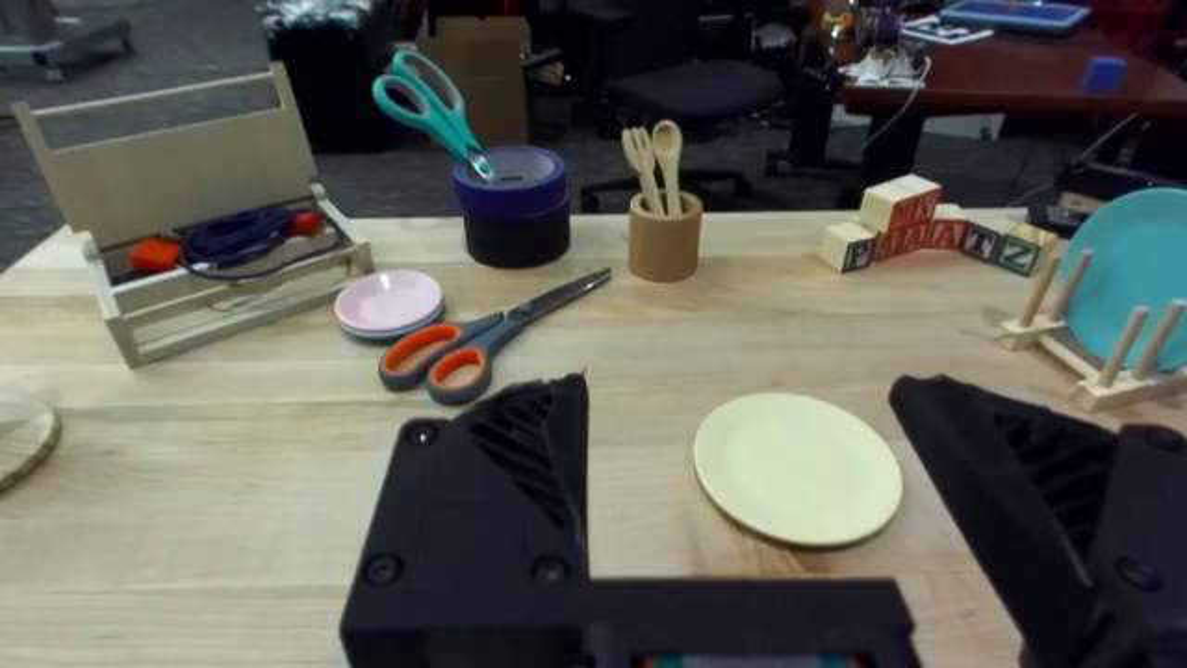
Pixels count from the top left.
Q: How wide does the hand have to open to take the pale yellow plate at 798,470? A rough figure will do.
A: Best guess: 12 centimetres.
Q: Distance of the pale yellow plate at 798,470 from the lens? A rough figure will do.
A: Depth: 39 centimetres.
